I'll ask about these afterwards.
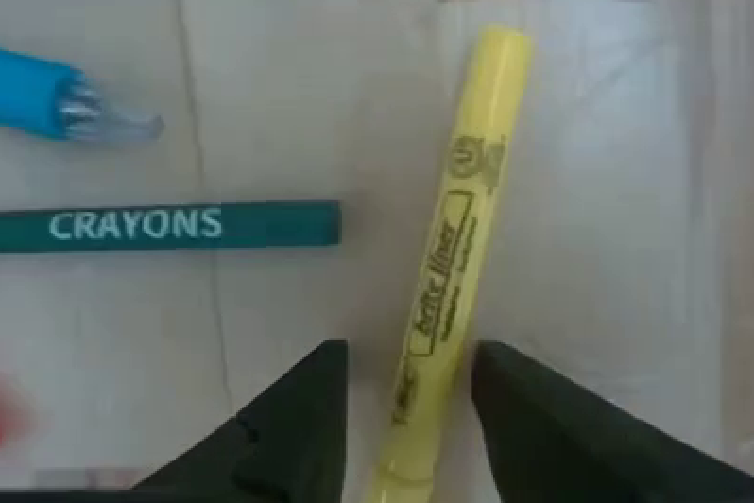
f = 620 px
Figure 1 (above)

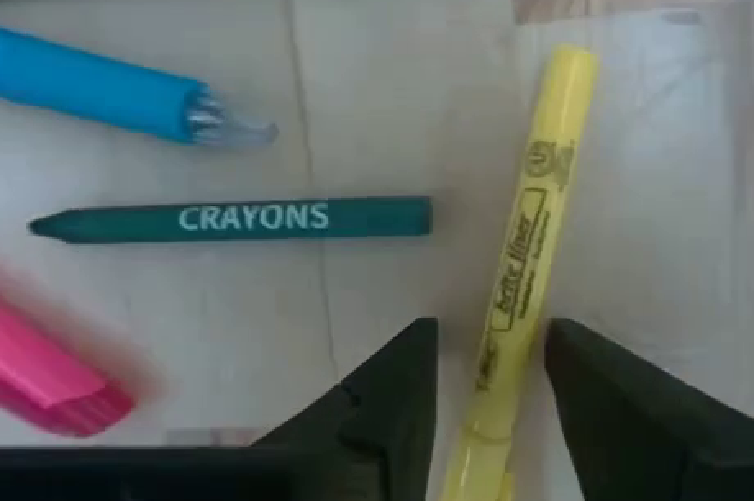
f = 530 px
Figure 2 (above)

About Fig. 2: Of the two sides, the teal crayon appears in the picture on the left.
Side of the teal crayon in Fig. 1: left.
